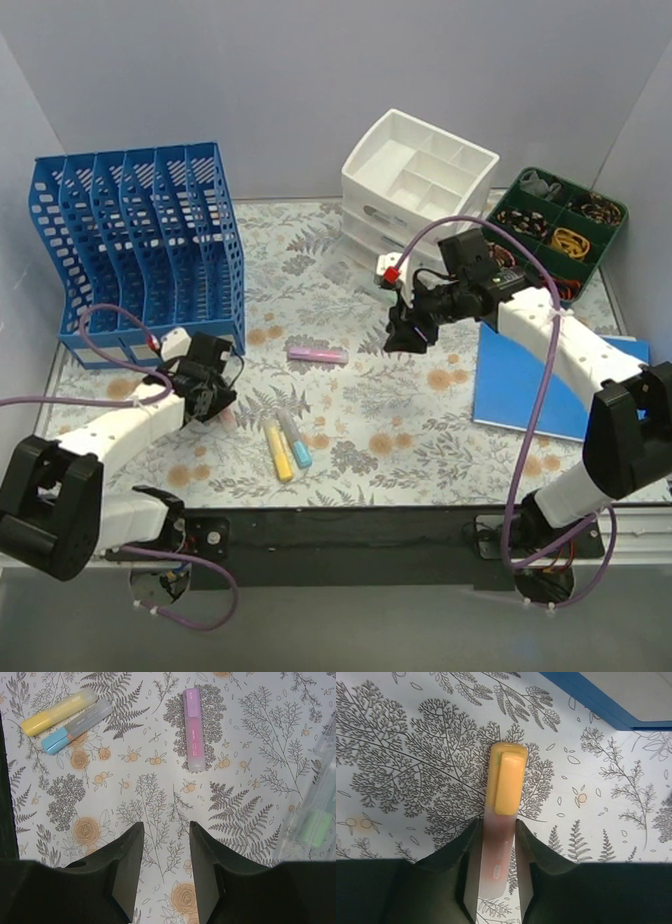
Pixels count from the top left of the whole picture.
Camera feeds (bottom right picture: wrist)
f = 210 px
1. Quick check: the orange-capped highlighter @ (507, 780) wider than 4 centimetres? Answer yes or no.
No
